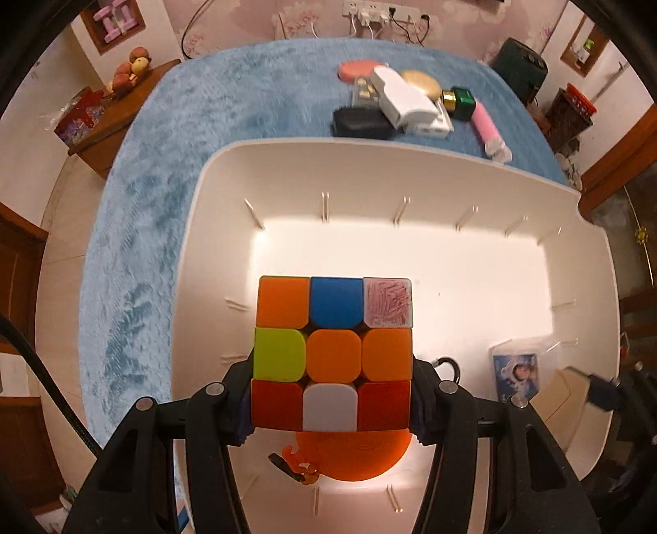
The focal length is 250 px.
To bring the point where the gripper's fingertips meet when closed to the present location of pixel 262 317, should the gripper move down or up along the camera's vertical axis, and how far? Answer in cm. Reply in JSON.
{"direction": "up", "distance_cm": 2.1}

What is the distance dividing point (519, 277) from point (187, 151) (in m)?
0.371

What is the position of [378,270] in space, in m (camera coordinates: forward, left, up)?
(0.193, -0.038, 0.003)

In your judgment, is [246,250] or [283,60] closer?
[246,250]

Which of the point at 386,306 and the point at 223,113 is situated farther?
the point at 223,113

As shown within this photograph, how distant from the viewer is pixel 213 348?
135 millimetres

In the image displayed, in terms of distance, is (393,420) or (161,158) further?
(161,158)

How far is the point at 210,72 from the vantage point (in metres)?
0.271

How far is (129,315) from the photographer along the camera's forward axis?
18.0cm

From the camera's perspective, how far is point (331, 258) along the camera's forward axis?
0.640ft

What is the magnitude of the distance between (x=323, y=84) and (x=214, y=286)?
0.280m

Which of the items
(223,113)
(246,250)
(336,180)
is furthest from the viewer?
(223,113)

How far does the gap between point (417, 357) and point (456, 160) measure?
0.462 ft

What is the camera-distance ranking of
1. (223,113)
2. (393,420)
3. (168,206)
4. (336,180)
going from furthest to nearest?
(223,113)
(168,206)
(336,180)
(393,420)

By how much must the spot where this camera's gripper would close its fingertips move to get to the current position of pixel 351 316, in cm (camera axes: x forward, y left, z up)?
(-4.8, -0.8, 2.1)

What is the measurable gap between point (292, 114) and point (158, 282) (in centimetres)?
22.1

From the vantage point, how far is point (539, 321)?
0.182 m

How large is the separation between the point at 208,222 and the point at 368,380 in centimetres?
11.4

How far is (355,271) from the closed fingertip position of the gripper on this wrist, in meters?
0.076

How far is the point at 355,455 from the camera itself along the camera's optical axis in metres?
0.120

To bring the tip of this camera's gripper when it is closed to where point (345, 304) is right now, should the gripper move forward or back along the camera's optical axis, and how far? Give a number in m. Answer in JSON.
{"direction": "back", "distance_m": 0.047}

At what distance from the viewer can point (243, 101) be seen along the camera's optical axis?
24.6 centimetres

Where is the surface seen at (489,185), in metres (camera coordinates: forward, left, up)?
(0.142, -0.111, 0.062)

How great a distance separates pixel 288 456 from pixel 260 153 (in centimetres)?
18.3

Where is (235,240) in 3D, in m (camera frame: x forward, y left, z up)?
(0.165, 0.065, 0.024)

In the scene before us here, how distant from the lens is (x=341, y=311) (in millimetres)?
83

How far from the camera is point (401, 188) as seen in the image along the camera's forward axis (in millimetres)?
160
